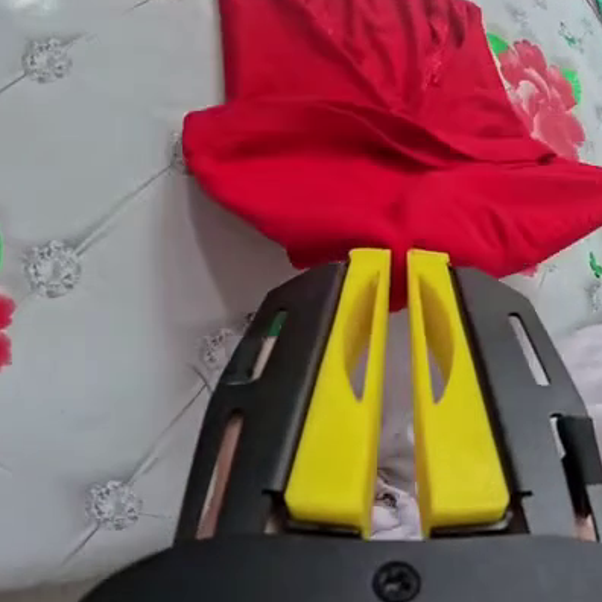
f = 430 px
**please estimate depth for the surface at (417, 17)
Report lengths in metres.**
0.353 m

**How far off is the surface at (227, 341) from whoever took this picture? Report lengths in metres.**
0.288 m

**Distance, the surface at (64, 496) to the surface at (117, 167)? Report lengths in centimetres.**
20.5 cm

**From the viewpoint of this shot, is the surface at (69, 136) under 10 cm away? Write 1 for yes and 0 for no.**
0

